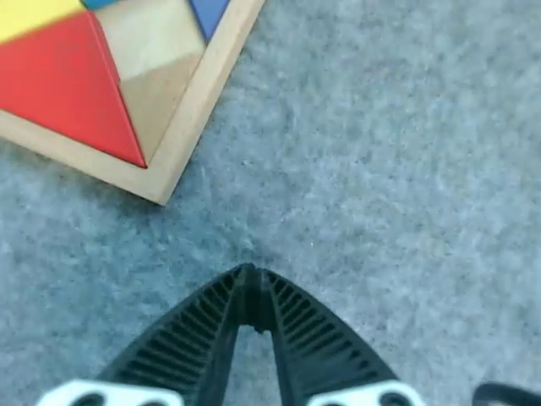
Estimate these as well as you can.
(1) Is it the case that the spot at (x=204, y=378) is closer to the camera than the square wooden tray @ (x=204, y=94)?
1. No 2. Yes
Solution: 2
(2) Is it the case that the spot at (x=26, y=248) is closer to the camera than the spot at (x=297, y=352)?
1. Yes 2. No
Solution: 2
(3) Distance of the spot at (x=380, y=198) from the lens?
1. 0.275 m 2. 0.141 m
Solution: 2
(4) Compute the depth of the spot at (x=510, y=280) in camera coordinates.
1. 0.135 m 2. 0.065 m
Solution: 1
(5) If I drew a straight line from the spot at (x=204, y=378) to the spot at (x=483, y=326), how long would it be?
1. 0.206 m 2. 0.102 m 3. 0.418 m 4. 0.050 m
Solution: 2
